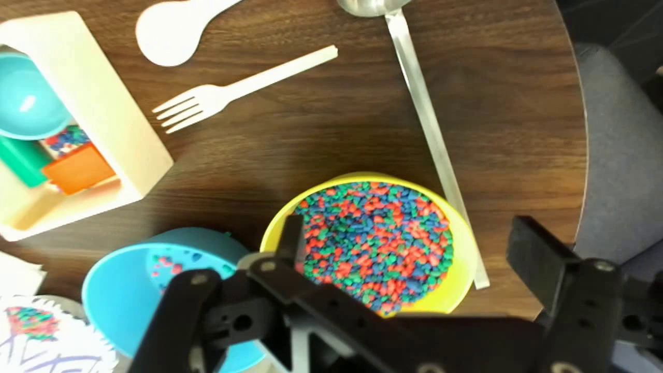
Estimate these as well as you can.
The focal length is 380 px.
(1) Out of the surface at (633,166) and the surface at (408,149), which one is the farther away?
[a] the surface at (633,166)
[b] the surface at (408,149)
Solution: [a]
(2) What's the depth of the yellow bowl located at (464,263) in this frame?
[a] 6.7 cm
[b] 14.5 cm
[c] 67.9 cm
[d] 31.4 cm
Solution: [d]
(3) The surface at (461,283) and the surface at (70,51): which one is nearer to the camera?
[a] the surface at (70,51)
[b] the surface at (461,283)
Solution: [a]
